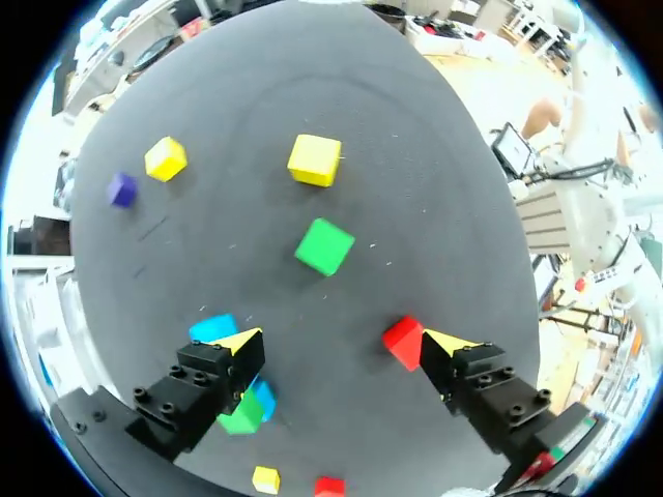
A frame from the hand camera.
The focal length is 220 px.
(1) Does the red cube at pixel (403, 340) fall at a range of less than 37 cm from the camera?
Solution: yes
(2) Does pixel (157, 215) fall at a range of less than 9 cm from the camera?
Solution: no
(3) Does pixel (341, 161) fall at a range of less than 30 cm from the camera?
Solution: yes
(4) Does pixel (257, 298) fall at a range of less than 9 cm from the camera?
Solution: no
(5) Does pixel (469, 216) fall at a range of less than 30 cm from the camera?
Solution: yes
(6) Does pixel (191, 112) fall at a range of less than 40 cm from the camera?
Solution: yes
